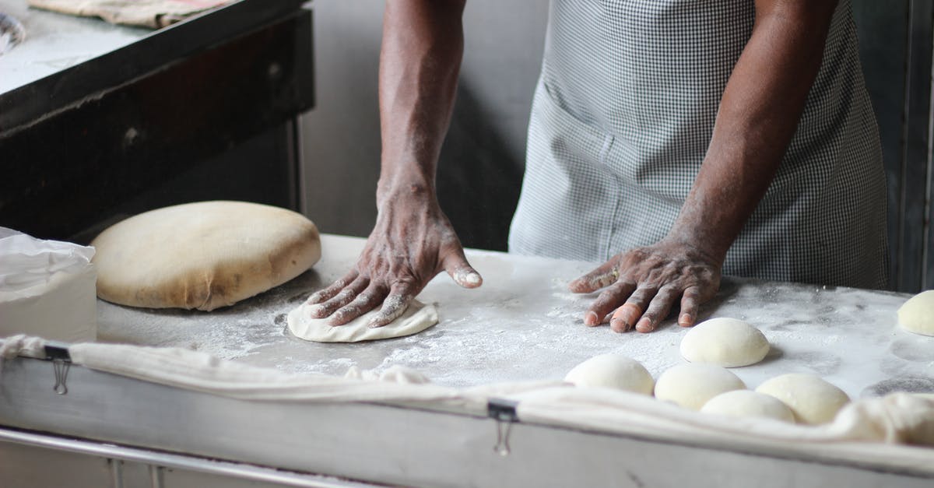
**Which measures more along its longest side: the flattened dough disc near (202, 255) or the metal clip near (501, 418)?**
flattened dough disc

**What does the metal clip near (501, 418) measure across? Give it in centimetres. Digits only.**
3

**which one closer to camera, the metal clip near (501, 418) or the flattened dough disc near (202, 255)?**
metal clip

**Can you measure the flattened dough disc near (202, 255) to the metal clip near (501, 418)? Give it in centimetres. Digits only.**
62

